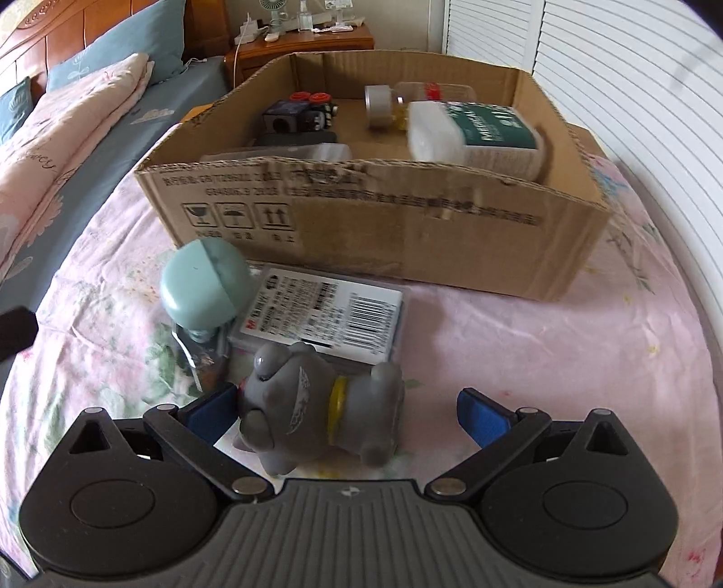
1. At what distance from the camera does the spot at pixel (350, 332) appear, in centimeters? Leave out the unit.
17
2. How far apart are the spot at pixel (116, 404) and the spot at pixel (521, 374) in real space, point to point, in centimeters? Leave out the unit.
23
3. distance from camera to the spot at pixel (116, 404), in centimeters? Leave out the unit.
16
4. Quick one: how much further out is the spot at pixel (166, 366) than the spot at pixel (548, 491), in centimeters? Leave out the unit.
12
5. The spot at pixel (166, 366) to the spot at pixel (447, 184), how far, in centimeters? Leave out the unit.
17
6. Based on this photo, what's the distance between the spot at pixel (548, 491) and the spot at pixel (140, 372), in centimeters? Leave out the unit.
20
7. From the camera's point of view, is the spot at pixel (140, 372) more than 10 centimeters away? (Y/N)
Y.
8. Checking: how far is the spot at pixel (447, 184) from my camera right now, in centimeters? Leave out the unit.
13
